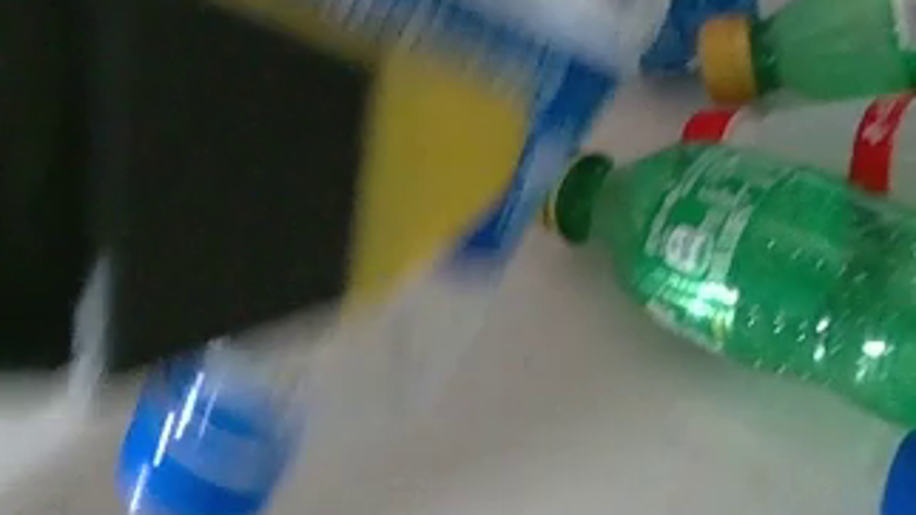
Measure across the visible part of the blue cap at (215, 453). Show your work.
Physical size ≈ 2.8 cm
Edge pixels: (135, 413), (278, 484)
Apparent size = √((278 − 135)² + (484 − 413)²) = 160 px
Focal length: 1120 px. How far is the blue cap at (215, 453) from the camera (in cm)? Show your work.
Distance from the camera = focal length × physical size ÷ apparent size = 1120 × 2.8 ÷ 160 = 19.6 cm
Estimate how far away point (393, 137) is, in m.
0.143
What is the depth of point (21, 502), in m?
0.425
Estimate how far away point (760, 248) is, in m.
0.297
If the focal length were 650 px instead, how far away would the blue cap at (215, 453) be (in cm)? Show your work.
Distance from the camera = focal length × physical size ÷ apparent size = 650 × 2.8 ÷ 160 = 11.4 cm
